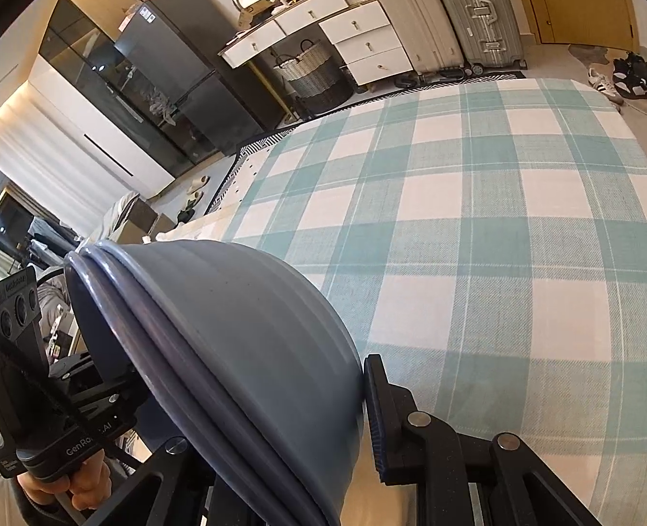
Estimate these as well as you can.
the point at x=572, y=368-to-point at x=328, y=98 depth gap:
1691 mm.
the point at x=150, y=158-to-point at x=157, y=191 depth gap:
465 mm.
the point at x=373, y=494-to-point at x=454, y=211 depth gap:
126 mm.
the point at x=244, y=232 z-depth:
521 mm.
Euclidean the point at x=328, y=98–the point at x=157, y=191:
2550 mm.
straight-line distance the point at x=373, y=494 to the point at x=454, y=211:
305 mm.
